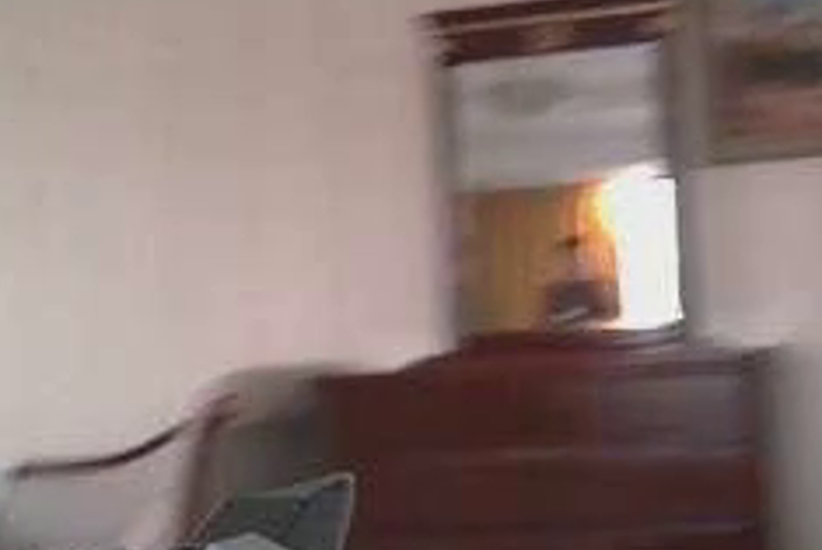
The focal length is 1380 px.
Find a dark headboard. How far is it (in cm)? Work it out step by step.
Position in the image: (533, 450)
Endpoints: (322, 445), (762, 456)
Size in pixels = √((762 - 322)² + (456 - 445)²) = 440 px
True size ≈ 108.7 cm
Distance from the camera = focal length × true size / size in pixels = 1380 × 108.7 / 440 = 340.9 cm
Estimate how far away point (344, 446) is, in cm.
338.6
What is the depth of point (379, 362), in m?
3.835
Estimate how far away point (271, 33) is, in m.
4.003
